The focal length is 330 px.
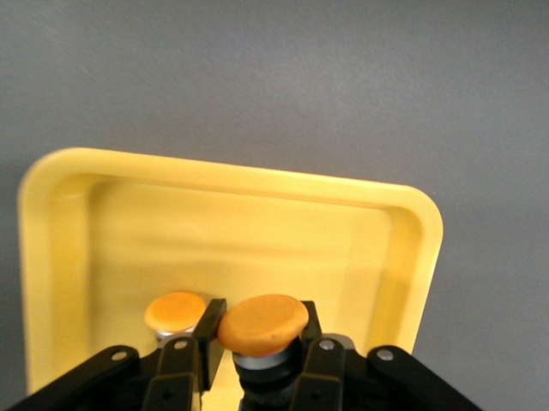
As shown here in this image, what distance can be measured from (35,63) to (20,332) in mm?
193

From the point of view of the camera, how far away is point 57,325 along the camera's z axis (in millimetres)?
211

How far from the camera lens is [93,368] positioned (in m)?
0.10

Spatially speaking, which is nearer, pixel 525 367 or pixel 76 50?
pixel 76 50

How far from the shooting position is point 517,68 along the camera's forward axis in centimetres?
24.1

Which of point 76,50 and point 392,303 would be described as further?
point 392,303

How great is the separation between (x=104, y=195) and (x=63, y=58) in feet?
0.29

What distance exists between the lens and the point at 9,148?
0.21 m

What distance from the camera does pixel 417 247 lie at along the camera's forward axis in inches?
9.34

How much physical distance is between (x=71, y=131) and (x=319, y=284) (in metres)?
0.21

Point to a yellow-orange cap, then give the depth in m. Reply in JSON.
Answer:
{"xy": [263, 324], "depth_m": 0.134}

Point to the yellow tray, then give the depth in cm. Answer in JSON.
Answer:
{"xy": [258, 232], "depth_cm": 24.5}

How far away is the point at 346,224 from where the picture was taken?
25.3cm

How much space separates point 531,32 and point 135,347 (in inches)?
14.78

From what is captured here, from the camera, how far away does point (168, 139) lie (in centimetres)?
22.4

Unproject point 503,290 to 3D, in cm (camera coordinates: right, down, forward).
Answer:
(19.9, 7.4, 28.9)

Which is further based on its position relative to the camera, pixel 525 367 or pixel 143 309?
pixel 525 367

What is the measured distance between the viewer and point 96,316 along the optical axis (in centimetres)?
24.3

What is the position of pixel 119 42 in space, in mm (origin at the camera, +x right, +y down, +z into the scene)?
(-99, -104, 207)
